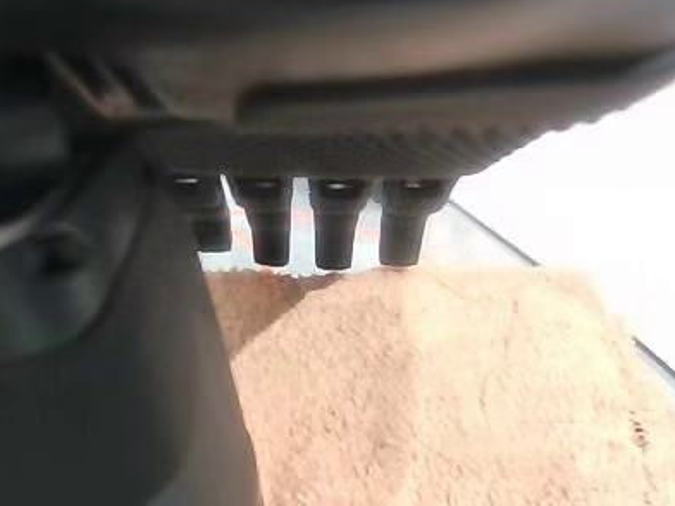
1. How far is the point at (643, 11) from me, looking through this camera (millimetres)? Format: JSON
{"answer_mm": 50}
2. Checking: how far is the point at (99, 246) from my camera right now (millimetres)? Format: JSON
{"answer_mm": 54}
3. How far away does the point at (219, 489) sit from the point where this was shot (millimetres)? Format: JSON
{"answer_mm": 72}
4. Work out which of the point at (329, 238) and the point at (181, 264) is closer to the camera. Format: JSON
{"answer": "point at (181, 264)"}
5. The point at (142, 229) is less than 40 mm from camera, true? Format: JSON
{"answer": false}
6. How far is the point at (648, 76) from me, looking through this camera (millimetres)? Format: JSON
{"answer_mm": 57}
